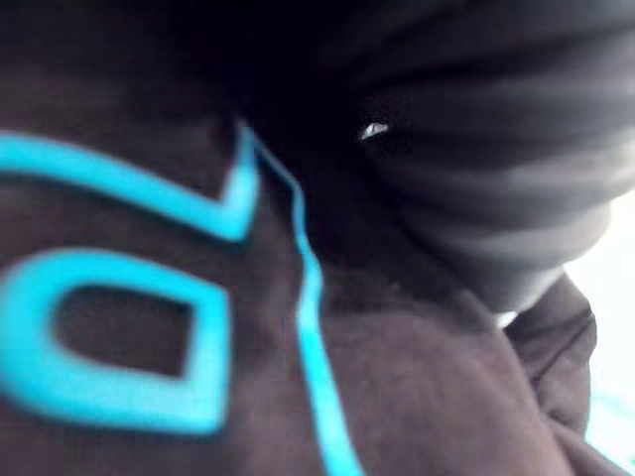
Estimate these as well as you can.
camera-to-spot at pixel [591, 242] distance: 3.0 inches
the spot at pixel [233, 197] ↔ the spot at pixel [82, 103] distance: 1.8 inches
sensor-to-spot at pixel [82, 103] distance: 2.8 inches
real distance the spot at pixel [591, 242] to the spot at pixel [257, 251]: 3.2 inches
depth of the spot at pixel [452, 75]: 2.9 inches
